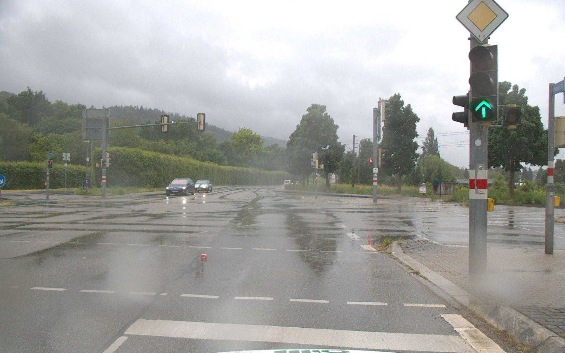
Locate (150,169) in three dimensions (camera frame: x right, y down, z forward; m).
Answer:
(-14.94, -0.41, 51.94)

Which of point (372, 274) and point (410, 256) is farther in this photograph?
point (410, 256)

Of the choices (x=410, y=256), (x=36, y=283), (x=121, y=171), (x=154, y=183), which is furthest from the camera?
(x=154, y=183)

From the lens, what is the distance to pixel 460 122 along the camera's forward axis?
784cm

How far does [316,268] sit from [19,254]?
5.61 m

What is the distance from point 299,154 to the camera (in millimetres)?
52929

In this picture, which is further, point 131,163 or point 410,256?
point 131,163

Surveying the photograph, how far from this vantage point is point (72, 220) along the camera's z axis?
53.7 ft

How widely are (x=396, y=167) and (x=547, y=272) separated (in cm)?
3864

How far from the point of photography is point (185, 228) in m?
13.8

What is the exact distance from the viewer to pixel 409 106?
45.0 meters

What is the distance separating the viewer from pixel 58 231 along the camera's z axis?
12.9 metres

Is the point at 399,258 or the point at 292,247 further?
the point at 292,247

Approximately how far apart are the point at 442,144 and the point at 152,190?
138ft

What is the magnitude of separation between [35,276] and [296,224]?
4658 centimetres

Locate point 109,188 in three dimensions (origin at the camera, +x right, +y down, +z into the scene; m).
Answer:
(-16.32, 1.31, 43.75)

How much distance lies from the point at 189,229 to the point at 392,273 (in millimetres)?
7642

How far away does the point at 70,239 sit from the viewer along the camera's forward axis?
11569 millimetres

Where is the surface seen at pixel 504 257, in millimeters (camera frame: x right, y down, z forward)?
(4149, 1528, 9084)

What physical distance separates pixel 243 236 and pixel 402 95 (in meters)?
36.3

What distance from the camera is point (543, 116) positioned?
129 feet

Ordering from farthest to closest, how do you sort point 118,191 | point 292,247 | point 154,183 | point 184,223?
point 154,183 → point 118,191 → point 184,223 → point 292,247

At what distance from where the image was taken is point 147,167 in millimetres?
51242
